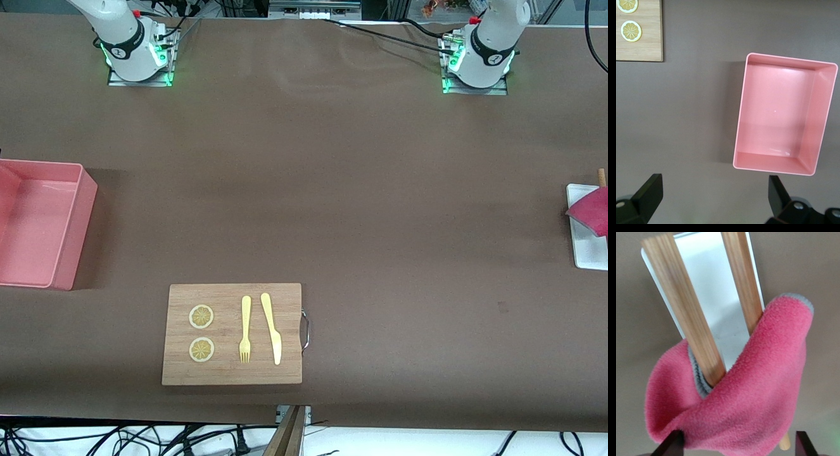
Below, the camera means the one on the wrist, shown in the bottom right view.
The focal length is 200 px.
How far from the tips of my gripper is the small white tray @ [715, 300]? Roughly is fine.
6in
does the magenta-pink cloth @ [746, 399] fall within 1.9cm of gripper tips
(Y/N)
N
